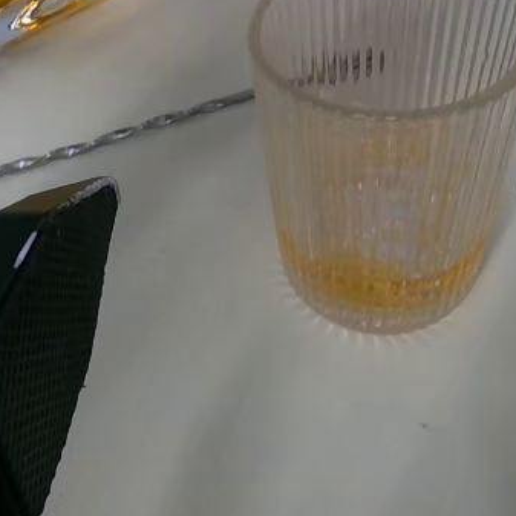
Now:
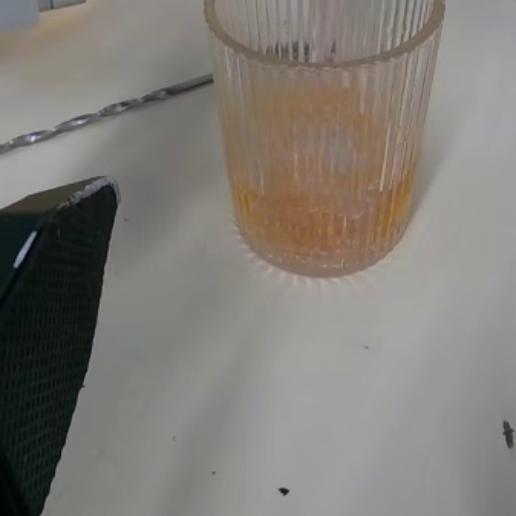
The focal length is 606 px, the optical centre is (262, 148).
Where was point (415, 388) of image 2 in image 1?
[479, 481]
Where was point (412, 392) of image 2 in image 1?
[475, 487]
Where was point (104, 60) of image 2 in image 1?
[151, 66]
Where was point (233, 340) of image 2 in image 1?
[270, 402]
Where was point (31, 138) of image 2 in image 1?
[69, 151]
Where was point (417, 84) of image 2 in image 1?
[500, 133]
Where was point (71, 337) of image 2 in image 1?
on the gripper
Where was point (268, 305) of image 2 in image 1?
[312, 362]
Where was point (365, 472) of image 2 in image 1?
out of view
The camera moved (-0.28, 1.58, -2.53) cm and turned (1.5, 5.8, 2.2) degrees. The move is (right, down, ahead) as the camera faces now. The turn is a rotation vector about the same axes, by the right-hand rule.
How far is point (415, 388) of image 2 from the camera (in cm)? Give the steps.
Same point in image 1: (479, 481)
Lens distortion: too large to triangulate
Depth by eye ~ 18.4 cm
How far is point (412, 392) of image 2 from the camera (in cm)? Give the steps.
Same point in image 1: (475, 487)
Lens distortion: too large to triangulate
Depth by eye ~ 18.4 cm
